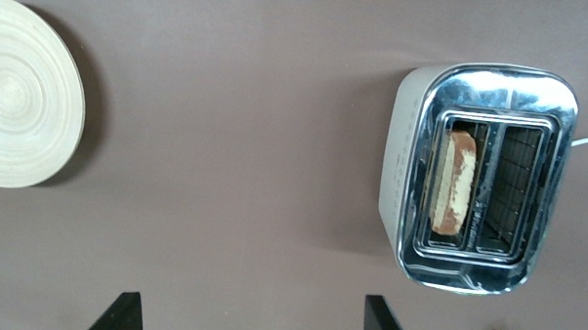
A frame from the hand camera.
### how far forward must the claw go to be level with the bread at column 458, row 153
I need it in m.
~0.196 m

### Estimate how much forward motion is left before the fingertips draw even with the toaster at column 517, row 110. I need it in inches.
~8.4 in

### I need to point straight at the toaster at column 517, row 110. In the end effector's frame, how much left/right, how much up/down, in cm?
right 24.3 cm; up 8.9 cm

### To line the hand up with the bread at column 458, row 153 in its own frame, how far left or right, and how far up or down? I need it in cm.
right 17.9 cm; up 4.9 cm

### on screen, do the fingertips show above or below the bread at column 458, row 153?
below

